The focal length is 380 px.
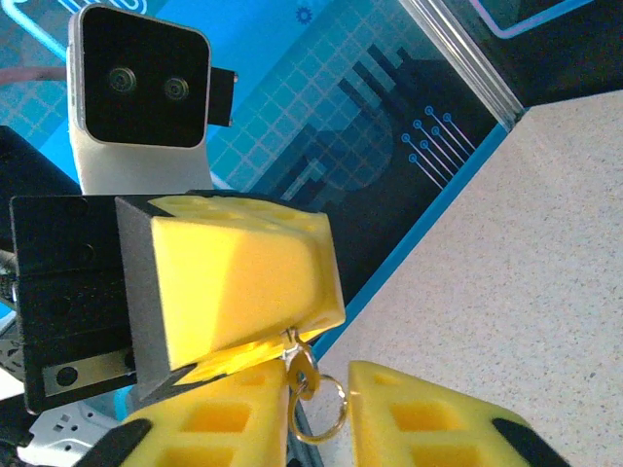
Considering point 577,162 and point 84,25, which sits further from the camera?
point 577,162

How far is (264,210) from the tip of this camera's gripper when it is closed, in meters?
0.046

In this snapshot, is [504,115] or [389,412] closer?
[389,412]

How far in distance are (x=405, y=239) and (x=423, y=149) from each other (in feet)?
0.623

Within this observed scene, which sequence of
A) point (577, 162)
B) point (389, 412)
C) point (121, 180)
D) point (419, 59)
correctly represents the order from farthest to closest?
point (419, 59), point (577, 162), point (121, 180), point (389, 412)

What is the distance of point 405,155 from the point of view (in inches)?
30.52

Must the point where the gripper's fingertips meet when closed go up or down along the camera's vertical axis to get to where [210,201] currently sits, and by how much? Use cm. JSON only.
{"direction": "up", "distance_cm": 4.5}

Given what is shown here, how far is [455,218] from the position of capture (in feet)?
2.236

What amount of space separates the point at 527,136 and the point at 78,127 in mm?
735

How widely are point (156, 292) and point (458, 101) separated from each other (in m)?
0.827

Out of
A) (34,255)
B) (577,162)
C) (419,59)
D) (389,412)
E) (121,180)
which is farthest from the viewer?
(419,59)

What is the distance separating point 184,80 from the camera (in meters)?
0.138

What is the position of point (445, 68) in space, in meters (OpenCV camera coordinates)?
(0.268, -0.341, 0.765)

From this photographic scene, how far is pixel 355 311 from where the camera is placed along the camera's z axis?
2.453 ft

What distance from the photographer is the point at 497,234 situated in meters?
0.568

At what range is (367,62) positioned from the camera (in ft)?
2.381

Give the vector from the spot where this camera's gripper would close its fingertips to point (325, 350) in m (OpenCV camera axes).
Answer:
(0.023, 0.181, 0.631)

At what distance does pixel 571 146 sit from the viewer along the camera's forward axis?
570 mm

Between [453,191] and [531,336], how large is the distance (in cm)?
41.0

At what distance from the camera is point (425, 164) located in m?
0.789

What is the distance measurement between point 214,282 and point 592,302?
17.37 inches

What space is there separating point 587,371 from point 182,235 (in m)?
0.410

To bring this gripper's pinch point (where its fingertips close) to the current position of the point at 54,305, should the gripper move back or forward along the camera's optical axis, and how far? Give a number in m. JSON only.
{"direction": "forward", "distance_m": 0.021}

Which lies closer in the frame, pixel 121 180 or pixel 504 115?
pixel 121 180

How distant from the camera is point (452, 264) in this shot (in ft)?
1.984

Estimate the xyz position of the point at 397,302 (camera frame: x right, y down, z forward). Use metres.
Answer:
(0.144, 0.110, 0.647)

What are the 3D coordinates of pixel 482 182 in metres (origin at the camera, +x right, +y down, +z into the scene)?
(0.309, -0.100, 0.692)
